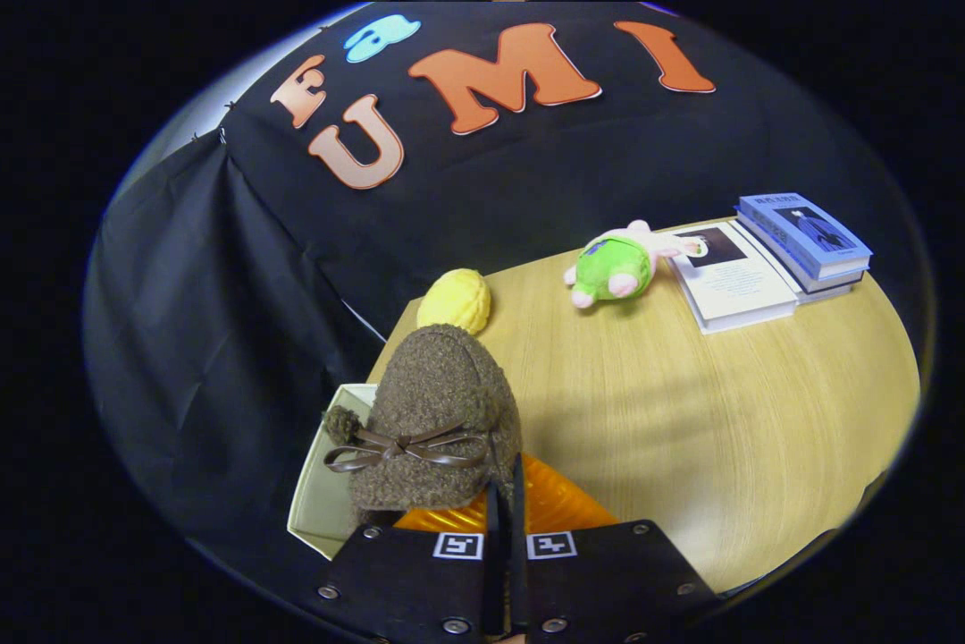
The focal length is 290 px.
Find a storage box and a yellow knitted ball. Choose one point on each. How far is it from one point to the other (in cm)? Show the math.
Storage box: at (320, 501), depth ~ 24.7 cm
Yellow knitted ball: at (456, 301), depth ~ 53.3 cm
Offset in the image plane ~ 33.3 cm
Depth offset = 53.3 - 24.7 = 28.6 cm
Distance = sqrt(offset in the image plane**2 + depth offset**2) = sqrt(33.3**2 + 28.6**2) = 43.9 cm
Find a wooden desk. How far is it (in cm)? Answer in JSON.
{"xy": [731, 429], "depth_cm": 24.8}
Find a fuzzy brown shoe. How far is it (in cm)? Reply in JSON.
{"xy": [436, 420], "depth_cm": 12.5}
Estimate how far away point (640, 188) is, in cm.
56.0
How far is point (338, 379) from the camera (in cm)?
89.2
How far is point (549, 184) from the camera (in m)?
0.60
